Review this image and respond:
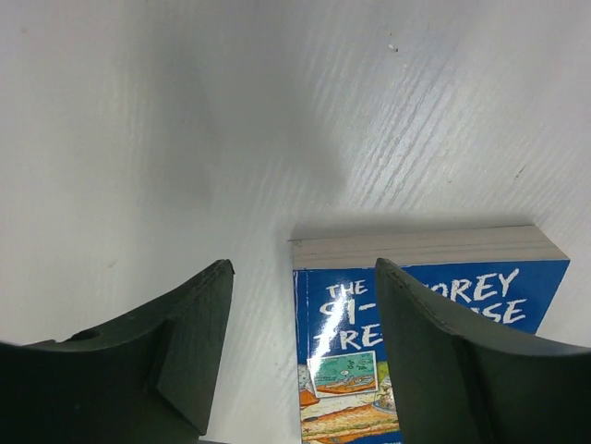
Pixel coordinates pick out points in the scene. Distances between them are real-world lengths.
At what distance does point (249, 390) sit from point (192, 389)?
168 mm

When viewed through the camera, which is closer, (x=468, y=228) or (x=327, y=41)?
(x=327, y=41)

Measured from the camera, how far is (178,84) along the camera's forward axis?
140 mm

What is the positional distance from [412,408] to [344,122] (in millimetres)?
107

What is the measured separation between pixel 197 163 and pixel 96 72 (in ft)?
0.16

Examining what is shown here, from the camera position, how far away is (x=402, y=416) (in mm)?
109

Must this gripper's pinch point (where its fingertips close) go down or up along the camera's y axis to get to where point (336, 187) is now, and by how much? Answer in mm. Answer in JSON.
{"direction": "up", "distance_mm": 35}

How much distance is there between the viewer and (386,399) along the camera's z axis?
8.72 inches

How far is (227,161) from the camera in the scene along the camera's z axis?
6.22 inches

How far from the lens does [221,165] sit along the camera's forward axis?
159mm

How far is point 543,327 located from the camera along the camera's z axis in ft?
0.75

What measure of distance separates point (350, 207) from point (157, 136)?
9.2cm

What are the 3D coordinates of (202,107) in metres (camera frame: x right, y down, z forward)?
(-0.039, -0.046, 0.145)

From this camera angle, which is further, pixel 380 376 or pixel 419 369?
pixel 380 376

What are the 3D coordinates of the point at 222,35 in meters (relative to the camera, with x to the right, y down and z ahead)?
(-0.029, -0.068, 0.131)

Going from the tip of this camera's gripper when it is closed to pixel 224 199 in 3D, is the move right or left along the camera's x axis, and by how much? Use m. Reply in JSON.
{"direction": "left", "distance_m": 0.036}

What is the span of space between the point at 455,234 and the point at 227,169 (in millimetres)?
117

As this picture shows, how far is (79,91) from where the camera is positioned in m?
0.14

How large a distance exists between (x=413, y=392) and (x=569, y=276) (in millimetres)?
166

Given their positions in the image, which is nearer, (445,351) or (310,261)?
(445,351)

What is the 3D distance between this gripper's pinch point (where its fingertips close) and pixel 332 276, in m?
0.02

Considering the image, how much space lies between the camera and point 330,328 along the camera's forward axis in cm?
18.3

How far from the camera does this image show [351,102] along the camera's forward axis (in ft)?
0.48

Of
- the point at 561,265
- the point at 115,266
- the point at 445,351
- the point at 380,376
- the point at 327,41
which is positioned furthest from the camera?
the point at 380,376

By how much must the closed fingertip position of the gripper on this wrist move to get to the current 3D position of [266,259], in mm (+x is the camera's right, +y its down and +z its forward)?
(-19, 0, 39)

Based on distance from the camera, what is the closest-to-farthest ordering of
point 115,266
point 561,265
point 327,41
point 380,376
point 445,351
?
point 445,351, point 327,41, point 561,265, point 115,266, point 380,376

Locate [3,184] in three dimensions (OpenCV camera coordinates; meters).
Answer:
(-0.132, -0.017, 0.159)
